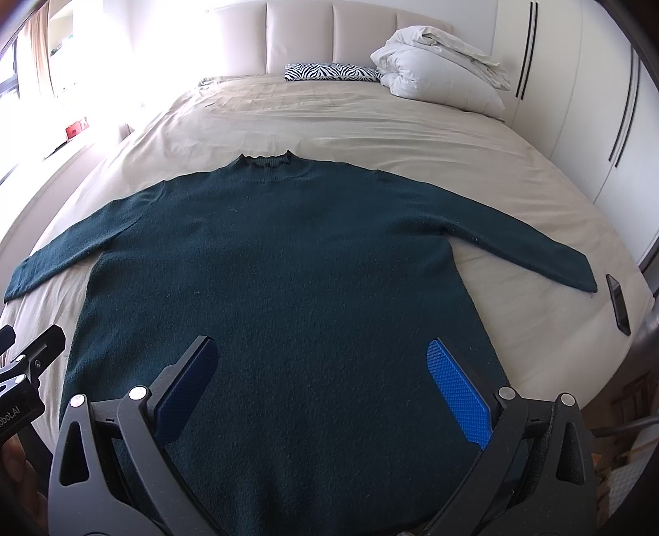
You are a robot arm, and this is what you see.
Need to know how much deeper the zebra-print pillow @ (330,72) is than the white folded duvet @ (437,70). Answer in cm. Return JSON.

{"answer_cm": 35.3}

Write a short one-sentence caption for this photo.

A robotic gripper hovers over a garment spread out in a bright bedroom.

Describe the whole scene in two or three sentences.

A dark teal, long-sleeved sweater is laid flat on a bed with beige bedding, with black gripper jaws with blue pads in the foreground. Near the padded headboard are a black-and-white patterned pillow and a heap of white bedding. White wardrobes with dark handles stand on the right, and bright light comes in from the left.

What's the distance to the spot at (292,468) from the camera position, in cm? Return JSON.

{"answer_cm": 14.5}

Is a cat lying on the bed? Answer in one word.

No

camera to the bed @ (371,124) distance pls
Answer in cm. Return JSON.

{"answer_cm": 61.7}

Measured from the camera, is the spot at (207,406) farther than the spot at (324,203)? Return JSON.

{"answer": false}

